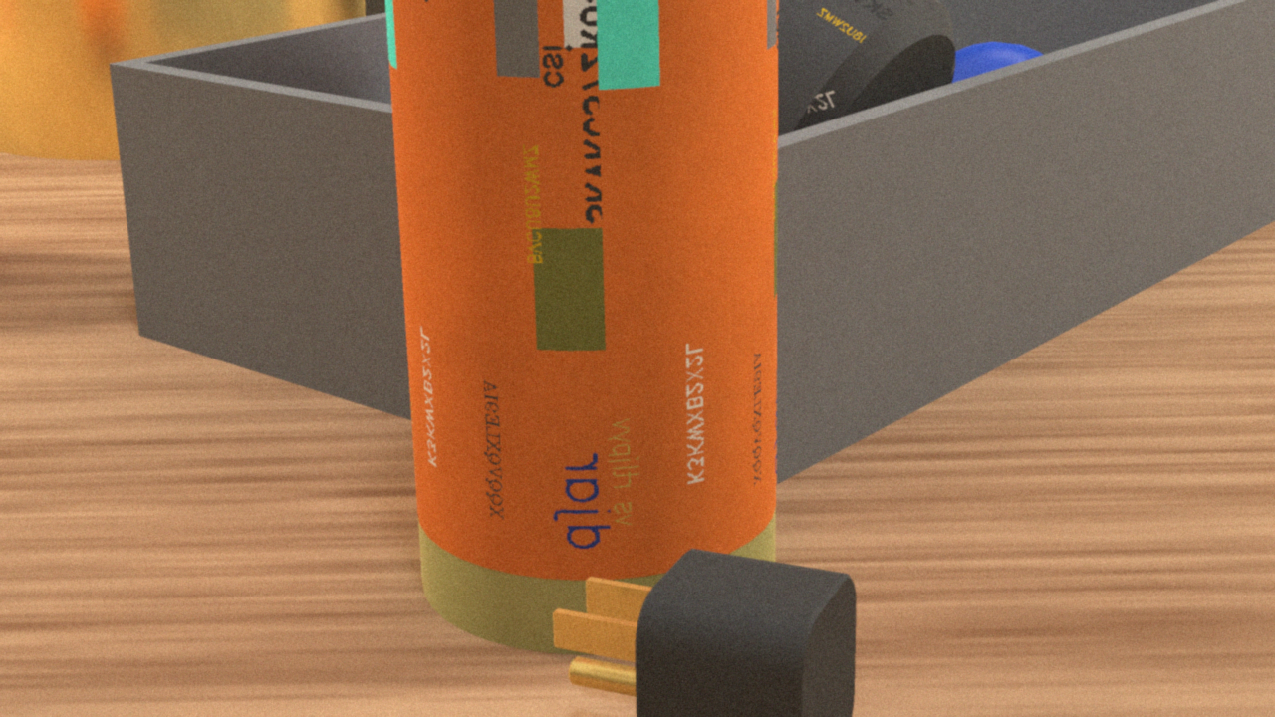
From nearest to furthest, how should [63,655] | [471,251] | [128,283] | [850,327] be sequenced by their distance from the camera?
1. [471,251]
2. [63,655]
3. [850,327]
4. [128,283]

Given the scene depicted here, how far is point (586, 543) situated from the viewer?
34.1 centimetres

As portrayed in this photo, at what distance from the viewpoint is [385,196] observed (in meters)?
0.45

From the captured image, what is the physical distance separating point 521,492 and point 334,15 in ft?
1.50

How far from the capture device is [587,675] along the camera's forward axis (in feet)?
1.04

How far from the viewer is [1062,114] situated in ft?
1.60

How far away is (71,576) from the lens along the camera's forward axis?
384 mm

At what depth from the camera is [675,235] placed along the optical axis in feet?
1.07

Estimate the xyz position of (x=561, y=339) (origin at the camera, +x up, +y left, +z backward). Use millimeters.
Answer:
(3, 13, -328)

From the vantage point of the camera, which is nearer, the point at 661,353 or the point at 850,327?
the point at 661,353

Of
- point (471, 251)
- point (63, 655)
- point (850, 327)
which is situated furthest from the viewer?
point (850, 327)

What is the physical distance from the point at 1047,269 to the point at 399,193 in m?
0.21

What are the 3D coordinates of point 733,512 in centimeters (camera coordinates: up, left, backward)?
(-2.8, -1.8, -35.1)

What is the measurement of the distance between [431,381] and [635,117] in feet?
0.21

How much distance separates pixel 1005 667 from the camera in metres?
0.34

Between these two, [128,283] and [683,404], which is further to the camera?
[128,283]

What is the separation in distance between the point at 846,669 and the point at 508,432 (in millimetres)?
72

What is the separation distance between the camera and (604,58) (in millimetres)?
313

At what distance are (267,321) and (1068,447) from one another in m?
0.20

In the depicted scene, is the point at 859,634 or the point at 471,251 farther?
the point at 859,634

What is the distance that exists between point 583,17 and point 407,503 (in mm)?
142

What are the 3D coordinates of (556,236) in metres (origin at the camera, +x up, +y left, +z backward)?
(0.020, 0.014, -0.322)

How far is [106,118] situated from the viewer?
721mm
